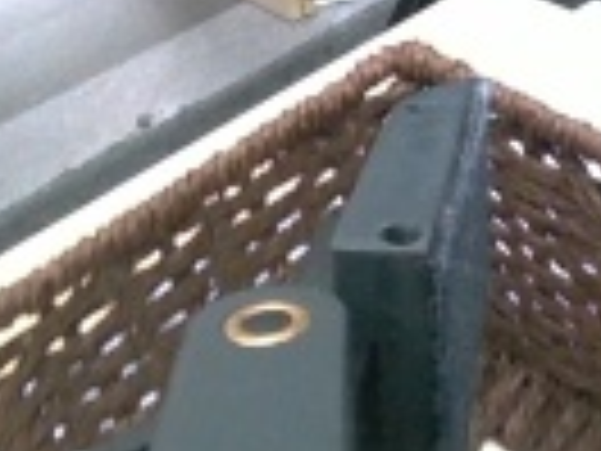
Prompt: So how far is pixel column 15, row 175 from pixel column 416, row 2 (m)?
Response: Estimated: 0.644 m.

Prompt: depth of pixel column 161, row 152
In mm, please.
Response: I'd estimate 1545 mm.

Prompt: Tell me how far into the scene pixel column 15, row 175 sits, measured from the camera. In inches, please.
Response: Approximately 62.1 in.

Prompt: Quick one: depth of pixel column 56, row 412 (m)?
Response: 0.278 m or so.

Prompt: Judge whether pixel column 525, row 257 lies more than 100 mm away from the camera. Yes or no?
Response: yes

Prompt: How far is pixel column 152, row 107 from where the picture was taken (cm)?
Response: I'd estimate 163.7 cm.

